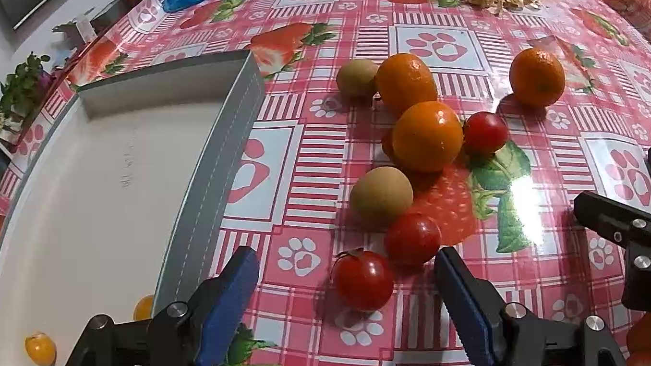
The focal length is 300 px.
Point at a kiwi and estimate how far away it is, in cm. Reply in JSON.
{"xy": [383, 193], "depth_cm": 12.0}
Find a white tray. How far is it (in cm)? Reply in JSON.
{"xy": [121, 200], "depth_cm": 15.2}
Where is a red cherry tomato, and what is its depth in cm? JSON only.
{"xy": [361, 276], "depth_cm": 10.3}
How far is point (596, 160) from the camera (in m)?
0.138
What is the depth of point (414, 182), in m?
0.145
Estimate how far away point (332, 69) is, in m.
0.204
